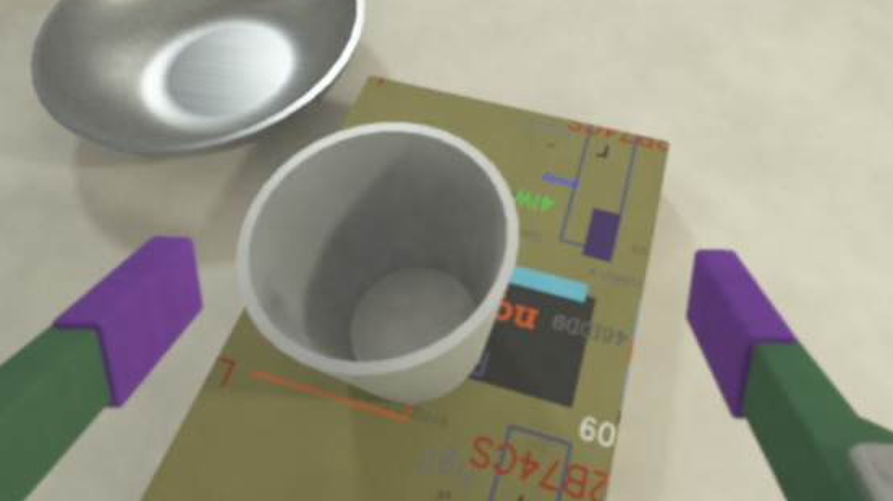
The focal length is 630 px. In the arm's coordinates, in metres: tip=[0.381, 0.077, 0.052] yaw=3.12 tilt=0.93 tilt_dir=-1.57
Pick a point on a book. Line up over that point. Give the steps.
Book: pixel (469, 443)
Where the gripper would land if lowered straight down: (475, 415)
Gap right in the image ≈ -0.002 m
Gap up in the image ≈ -0.009 m
Image right, in the arm's axes = (cos(yaw), sin(yaw)) = (cos(3.12), sin(3.12)) = (-1.000, 0.022)
Image up, in the arm's axes = (-sin(yaw), cos(yaw)) = (-0.022, -1.000)
Move = gap right × image right + gap up × image up = -0.002 × (-1.000, 0.022) + (-0.009) × (-0.022, -1.000) = (0.002, 0.009) m
New position = tip + move = (0.381, 0.077) + (0.002, 0.009) = (0.383, 0.086) m
Length of the move = √(0.002² + 0.009²) = 0.009 m
Already lined up (within 0.02 m)? 0.009 < 0.02, so yes
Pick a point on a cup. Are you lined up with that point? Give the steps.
Cup: pixel (380, 257)
Where the gripper would land if lowered straight down: (475, 415)
Gap right in the image ≈ -0.036 m
Gap up in the image ≈ 0.050 m
Image right, in the arm's axes = (cos(yaw), sin(yaw)) = (cos(3.12), sin(3.12)) = (-1.000, 0.022)
Image up, in the arm's axes = (-sin(yaw), cos(yaw)) = (-0.022, -1.000)
Move = gap right × image right + gap up × image up = -0.036 × (-1.000, 0.022) + 0.050 × (-0.022, -1.000) = (0.035, -0.051) m
New position = tip + move = (0.381, 0.077) + (0.035, -0.051) = (0.416, 0.026) m
Length of the move = √(0.035² + (-0.051)²) = 0.062 m
Lined up (within 0.02 m)? 0.062 ≥ 0.02, so no
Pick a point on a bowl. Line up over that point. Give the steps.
Bowl: pixel (199, 39)
Where the gripper would land if lowered straight down: (475, 415)
Gap right in the image ≈ -0.163 m
Gap up in the image ≈ 0.203 m
Image right, in the arm's axes = (cos(yaw), sin(yaw)) = (cos(3.12), sin(3.12)) = (-1.000, 0.022)
Image up, in the arm's axes = (-sin(yaw), cos(yaw)) = (-0.022, -1.000)
Move = gap right × image right + gap up × image up = -0.163 × (-1.000, 0.022) + 0.203 × (-0.022, -1.000) = (0.159, -0.207) m
New position = tip + move = (0.381, 0.077) + (0.159, -0.207) = (0.540, -0.130) m
Length of the move = √(0.159² + (-0.207)²) = 0.261 m
Already lined up (within 0.02 m)? 0.261 ≥ 0.02, so no
